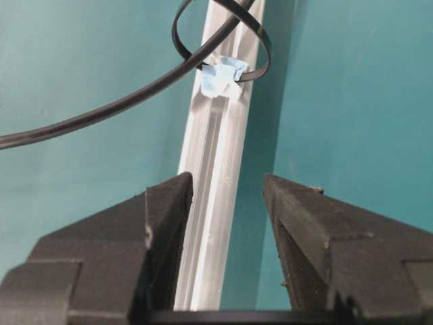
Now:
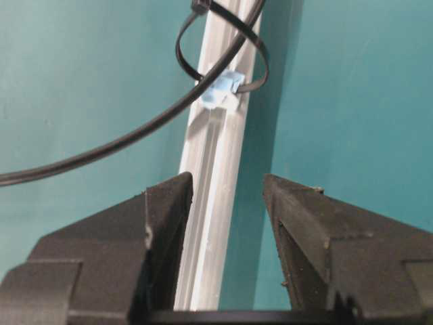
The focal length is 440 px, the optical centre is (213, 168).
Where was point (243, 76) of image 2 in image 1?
[246, 64]
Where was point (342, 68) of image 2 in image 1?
[347, 58]
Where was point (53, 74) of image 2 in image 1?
[50, 62]
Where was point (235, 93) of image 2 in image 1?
[237, 82]
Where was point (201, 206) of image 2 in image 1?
[203, 198]
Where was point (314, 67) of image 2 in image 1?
[318, 57]
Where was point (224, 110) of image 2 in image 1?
[227, 98]
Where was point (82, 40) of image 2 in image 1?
[79, 28]
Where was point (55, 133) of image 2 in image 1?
[52, 122]
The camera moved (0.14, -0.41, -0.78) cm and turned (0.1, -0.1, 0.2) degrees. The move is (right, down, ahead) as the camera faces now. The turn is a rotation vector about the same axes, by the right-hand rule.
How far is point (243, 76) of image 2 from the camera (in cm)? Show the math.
Same point in image 1: (246, 64)
Lens distortion: small
Without the rotation = (246, 64) rotated by (-0.1, 0.1, -0.2) degrees = (246, 65)
Disparity in y = 65 - 76 = -11 px
Pixels from centre = 65 - 168 = -103 px
Depth = (focal length * move down - pixels from centre * move ahead) / disparity = (440 * (-0.41) - (-103) * (-0.78)) / (-11) = (-180.4 - 80.34) / (-11) = -260.74 / (-11) = 23.7 cm
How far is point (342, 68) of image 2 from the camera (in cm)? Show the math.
Same point in image 1: (347, 58)
Lens distortion: small
Without the rotation = (347, 58) rotated by (-0.1, 0.1, -0.2) degrees = (347, 58)
Disparity in y = 58 - 68 = -10 px
Pixels from centre = 58 - 168 = -110 px
Depth = (focal length * move down - pixels from centre * move ahead) / disparity = (440 * (-0.41) - (-110) * (-0.78)) / (-10) = (-180.4 - 85.8) / (-10) = -266.2 / (-10) = 26.6 cm
